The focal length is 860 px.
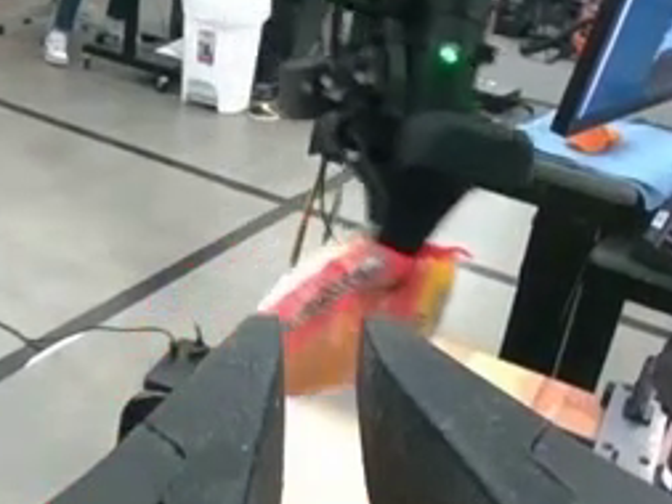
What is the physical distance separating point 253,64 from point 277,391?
4574 millimetres

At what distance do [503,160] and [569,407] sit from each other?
0.51m

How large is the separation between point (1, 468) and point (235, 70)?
3.06 metres

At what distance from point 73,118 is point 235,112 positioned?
34.81 inches

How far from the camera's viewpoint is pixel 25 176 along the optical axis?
3.41 m

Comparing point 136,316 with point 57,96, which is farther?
point 57,96

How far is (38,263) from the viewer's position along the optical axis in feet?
9.10

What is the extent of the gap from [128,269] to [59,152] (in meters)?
1.13

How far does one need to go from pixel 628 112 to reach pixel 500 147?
2.337ft

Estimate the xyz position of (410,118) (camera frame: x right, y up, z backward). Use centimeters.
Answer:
(3.8, 7.1, -46.0)

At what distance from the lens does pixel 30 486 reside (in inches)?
72.68

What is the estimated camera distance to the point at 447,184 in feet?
1.58

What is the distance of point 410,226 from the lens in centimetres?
49.6

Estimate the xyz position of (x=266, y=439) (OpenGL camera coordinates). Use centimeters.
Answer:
(-0.6, -1.6, -7.5)

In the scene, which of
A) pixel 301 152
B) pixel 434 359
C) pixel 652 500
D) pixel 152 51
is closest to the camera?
pixel 652 500

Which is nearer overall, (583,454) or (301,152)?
(583,454)

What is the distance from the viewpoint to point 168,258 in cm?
296.0

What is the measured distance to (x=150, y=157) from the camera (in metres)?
3.81

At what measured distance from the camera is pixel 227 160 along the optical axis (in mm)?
3931

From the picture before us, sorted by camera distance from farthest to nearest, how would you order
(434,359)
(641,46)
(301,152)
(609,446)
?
1. (301,152)
2. (641,46)
3. (609,446)
4. (434,359)

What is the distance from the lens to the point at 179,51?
198.56 inches

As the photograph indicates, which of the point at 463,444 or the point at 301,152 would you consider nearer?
the point at 463,444

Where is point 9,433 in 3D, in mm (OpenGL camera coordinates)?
(-777, -432, -1993)
